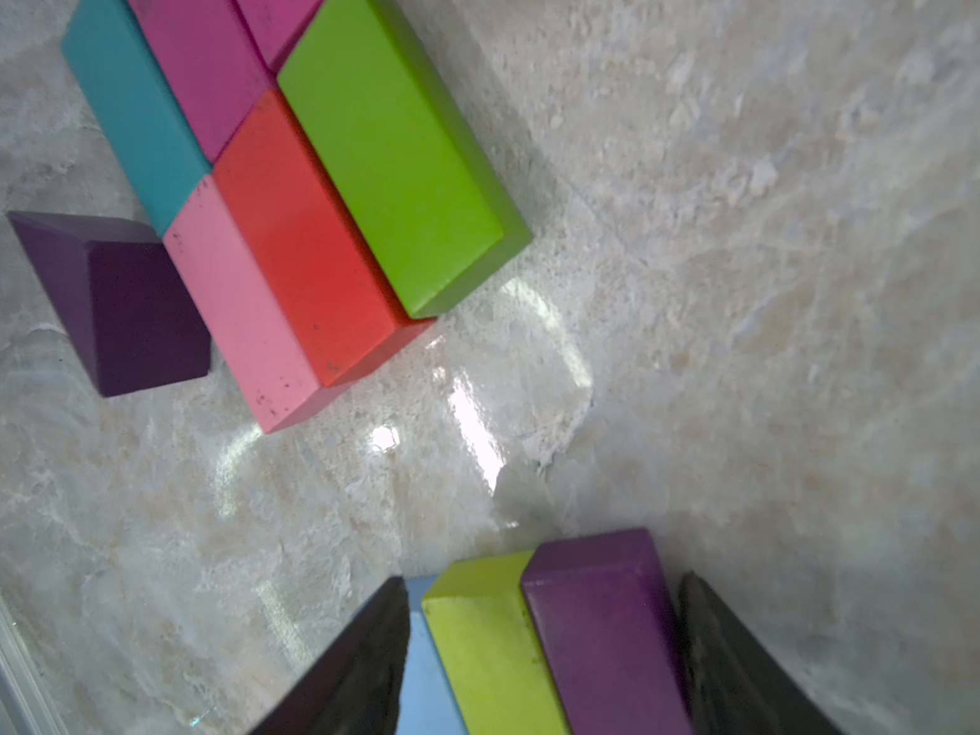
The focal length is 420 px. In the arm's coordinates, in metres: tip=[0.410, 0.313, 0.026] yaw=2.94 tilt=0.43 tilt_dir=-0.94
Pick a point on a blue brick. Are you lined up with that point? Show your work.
Blue brick: at (428, 693)
Where the gripper would land: (553, 598)
Gap right in the image ~ -0.034 m
Gap up in the image ~ -0.033 m
Image right, in the arm's axes = (cos(yaw), sin(yaw)) = (cos(2.94), sin(2.94)) = (-0.980, 0.200)
Image up, in the arm's axes = (-sin(yaw), cos(yaw)) = (-0.200, -0.980)
Move = gap right * image right + gap up * image up = -0.034 * (-0.980, 0.200) + (-0.033) * (-0.200, -0.980) = (0.040, 0.026) m
Target = tip + move = (0.410, 0.313) + (0.040, 0.026) = (0.450, 0.339) m
Distance to move = sqrt(0.040**2 + 0.026**2) = 0.048 m
Lined up (within 0.02 m)? 0.048 >= 0.02, so no
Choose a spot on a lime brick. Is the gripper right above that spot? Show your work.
Lime brick: at (489, 645)
Where the gripper would land: (553, 598)
Gap right in the image ~ -0.015 m
Gap up in the image ~ -0.013 m
Image right, in the arm's axes = (cos(yaw), sin(yaw)) = (cos(2.94), sin(2.94)) = (-0.980, 0.200)
Image up, in the arm's axes = (-sin(yaw), cos(yaw)) = (-0.200, -0.980)
Move = gap right * image right + gap up * image up = -0.015 * (-0.980, 0.200) + (-0.013) * (-0.200, -0.980) = (0.017, 0.010) m
Target = tip + move = (0.410, 0.313) + (0.017, 0.010) = (0.427, 0.323) m
Distance to move = sqrt(0.017**2 + 0.010**2) = 0.01972 m
Lined up (within 0.02 m)? 0.01972 < 0.02, so yes
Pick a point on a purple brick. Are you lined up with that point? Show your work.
Purple brick: at (600, 633)
Where the gripper would land: (553, 598)
Gap right in the image ~ 0.011 m
Gap up in the image ~ -0.004 m
Image right, in the arm's axes = (cos(yaw), sin(yaw)) = (cos(2.94), sin(2.94)) = (-0.980, 0.200)
Image up, in the arm's axes = (-sin(yaw), cos(yaw)) = (-0.200, -0.980)
Move = gap right * image right + gap up * image up = 0.011 * (-0.980, 0.200) + (-0.004) * (-0.200, -0.980) = (-0.010, 0.006) m
Target = tip + move = (0.410, 0.313) + (-0.010, 0.006) = (0.400, 0.319) m
Distance to move = sqrt((-0.010)**2 + 0.006**2) = 0.012 m
Lined up (within 0.02 m)? 0.012 < 0.02, so yes
